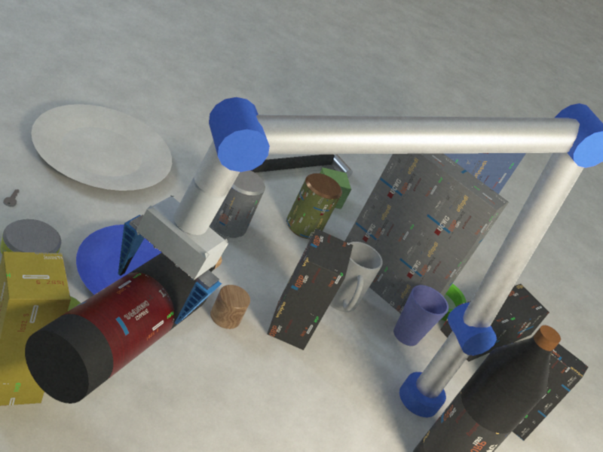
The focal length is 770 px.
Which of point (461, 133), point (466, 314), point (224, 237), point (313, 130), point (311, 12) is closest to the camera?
point (313, 130)

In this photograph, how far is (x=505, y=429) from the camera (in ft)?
3.426

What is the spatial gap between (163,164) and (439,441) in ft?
2.370

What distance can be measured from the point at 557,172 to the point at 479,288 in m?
0.226

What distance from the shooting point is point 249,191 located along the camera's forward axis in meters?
1.335

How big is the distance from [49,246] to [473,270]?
0.871 metres

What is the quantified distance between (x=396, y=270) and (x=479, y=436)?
15.84 inches

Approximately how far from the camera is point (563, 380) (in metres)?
1.208

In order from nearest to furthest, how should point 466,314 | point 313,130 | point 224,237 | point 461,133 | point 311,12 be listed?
point 313,130 < point 461,133 < point 466,314 < point 224,237 < point 311,12

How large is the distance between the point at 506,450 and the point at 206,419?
0.508m

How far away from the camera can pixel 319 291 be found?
1.178 meters

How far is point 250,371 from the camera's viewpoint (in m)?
1.176

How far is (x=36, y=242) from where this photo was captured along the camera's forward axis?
3.810ft

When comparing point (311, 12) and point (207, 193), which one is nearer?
point (207, 193)

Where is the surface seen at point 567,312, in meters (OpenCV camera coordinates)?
(0.563, 0.183, 1.635)

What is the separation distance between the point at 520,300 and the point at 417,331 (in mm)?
265

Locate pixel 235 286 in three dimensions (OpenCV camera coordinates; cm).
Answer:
(-10.5, 9.7, 123.1)

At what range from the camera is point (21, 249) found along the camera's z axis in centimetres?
113.9

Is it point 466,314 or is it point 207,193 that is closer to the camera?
point 207,193

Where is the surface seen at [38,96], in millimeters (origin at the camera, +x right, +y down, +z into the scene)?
(-513, -253, 1506)

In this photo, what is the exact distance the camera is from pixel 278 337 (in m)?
1.246

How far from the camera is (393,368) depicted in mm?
1300

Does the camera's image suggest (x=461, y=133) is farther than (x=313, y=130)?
Yes
